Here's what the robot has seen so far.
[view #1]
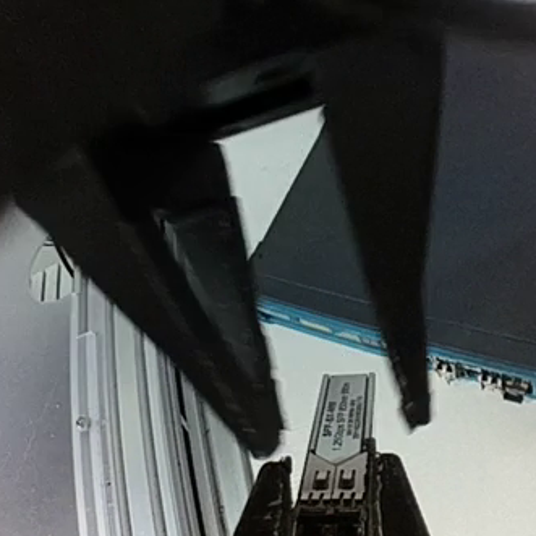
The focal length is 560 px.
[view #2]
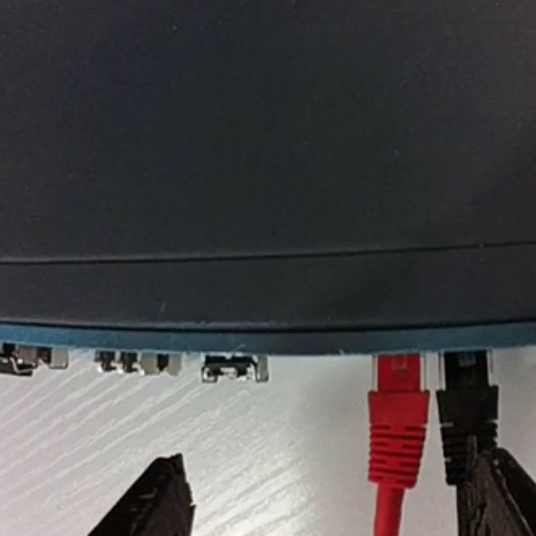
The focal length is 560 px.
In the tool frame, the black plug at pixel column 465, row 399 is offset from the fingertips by 1.2 inches right, 0.1 inches up and 0.8 inches forward.
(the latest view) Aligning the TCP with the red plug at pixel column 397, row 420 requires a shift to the right.
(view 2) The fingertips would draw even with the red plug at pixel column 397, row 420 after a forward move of 0.8 inches.
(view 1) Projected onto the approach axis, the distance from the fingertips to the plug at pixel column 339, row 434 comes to 0.7 inches.
